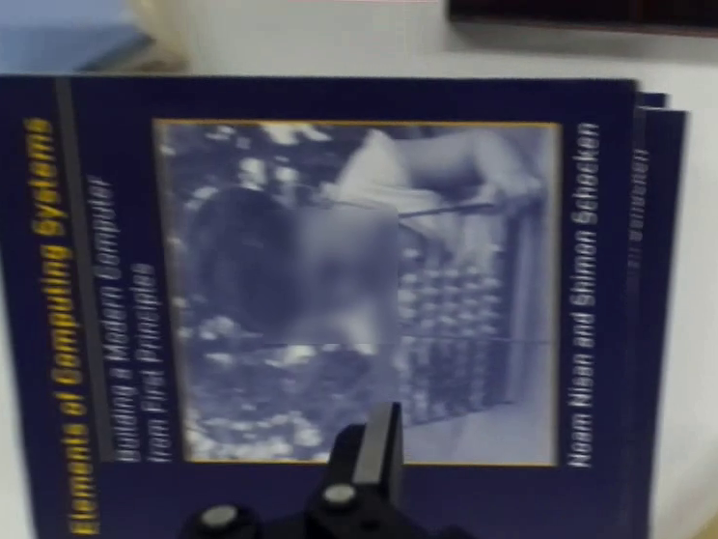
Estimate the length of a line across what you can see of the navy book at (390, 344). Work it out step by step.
Physical size ≈ 23.8 cm
Endpoints: (12, 344), (661, 344)
Size in pixels = 661 − 12 = 649 px
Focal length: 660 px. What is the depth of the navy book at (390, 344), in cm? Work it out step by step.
Depth = focal length × physical size / size in pixels = 660 × 23.8 / 649 = 24.2 cm
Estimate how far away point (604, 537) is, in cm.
25.4
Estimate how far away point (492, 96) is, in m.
0.223
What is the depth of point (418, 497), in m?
0.251
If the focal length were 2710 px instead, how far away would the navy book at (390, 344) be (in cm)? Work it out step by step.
Depth = focal length × physical size / size in pixels = 2710 × 23.8 / 649 = 99.4 cm
